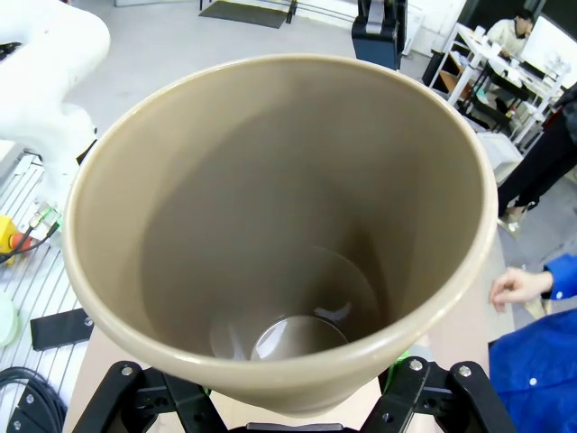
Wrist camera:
Work out how much farther the surface at [141, 74] lies from the camera than the surface at [294, 64] does. 200.2 cm
farther from camera: the surface at [281, 36] than the surface at [356, 204]? True or false? True
How far away from the viewer does the surface at [352, 85] sit? 10.6 cm
Report the depth value at the surface at [227, 162]. 12.4 cm
How far does the camera sit from the surface at [115, 272]? 8.1 cm
Judging from the image, how far is the surface at [352, 85] from the surface at [356, 204]? 4.9 cm
How distant is the surface at [141, 74] from the surface at [294, 64]? 254.0 cm
